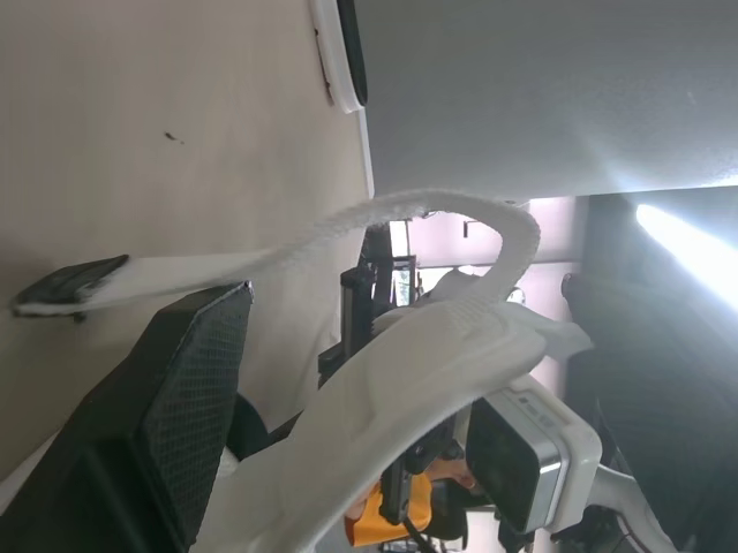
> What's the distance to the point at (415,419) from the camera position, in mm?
Approx. 67 millimeters
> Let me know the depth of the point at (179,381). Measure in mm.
Approx. 63 millimeters
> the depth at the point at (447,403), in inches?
Approx. 2.7 inches
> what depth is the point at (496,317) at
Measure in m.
Approx. 0.081 meters
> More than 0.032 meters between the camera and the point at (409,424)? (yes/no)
Yes
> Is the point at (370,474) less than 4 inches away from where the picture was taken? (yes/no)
Yes
